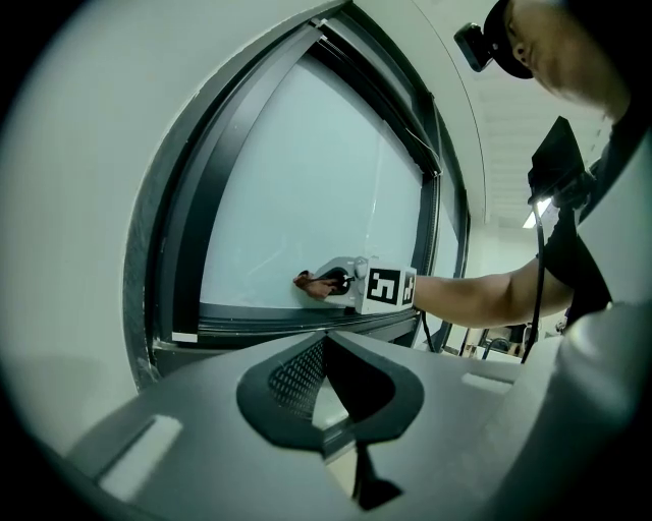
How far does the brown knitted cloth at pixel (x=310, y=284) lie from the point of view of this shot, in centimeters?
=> 29.5 centimeters
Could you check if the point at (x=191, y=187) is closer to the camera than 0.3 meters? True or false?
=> True
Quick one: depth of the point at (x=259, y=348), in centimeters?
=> 7.7 centimeters
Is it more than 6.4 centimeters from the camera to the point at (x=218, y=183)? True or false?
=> True
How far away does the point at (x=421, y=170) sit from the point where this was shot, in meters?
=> 0.712 meters
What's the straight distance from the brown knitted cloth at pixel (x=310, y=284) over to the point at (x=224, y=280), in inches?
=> 6.3 inches
